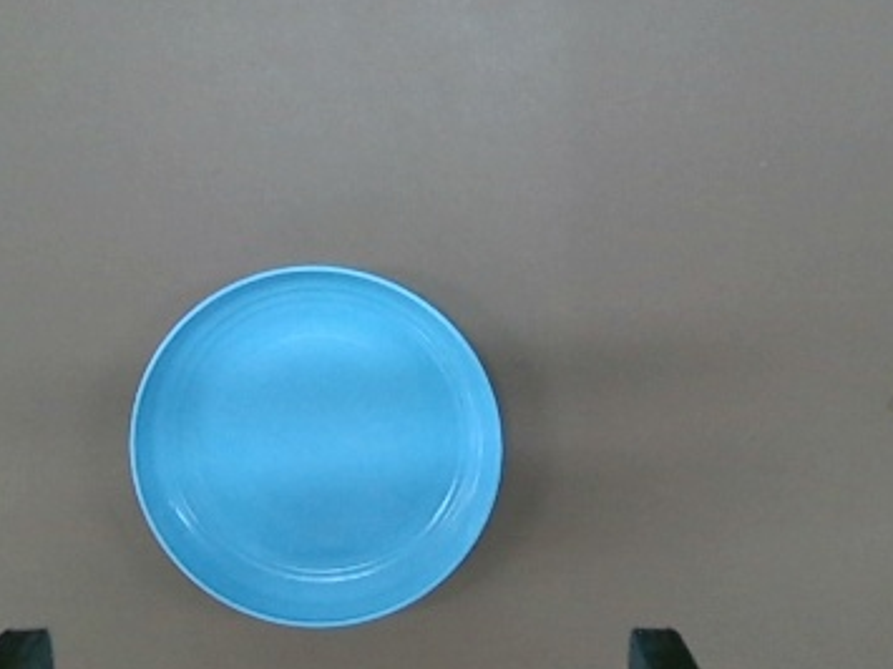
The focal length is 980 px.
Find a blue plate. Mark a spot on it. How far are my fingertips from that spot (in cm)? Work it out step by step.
Where the fingertips would meet: at (344, 651), depth ≈ 16.4 cm
Blue plate: at (315, 436), depth ≈ 53.8 cm
Ahead = object depth − fingertip depth = 53.8 − 16.4 = 37.4 cm
Right of the fingertips ≈ -3.9 cm
Down from the fingertips ≈ 2.2 cm
Straight-line distance = √(ahead² + right² + down²) = √(37.4² + (-3.9)² + 2.2²) = 37.7 cm
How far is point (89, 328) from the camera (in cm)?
53.4
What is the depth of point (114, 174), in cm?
52.4
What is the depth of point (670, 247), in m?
0.53
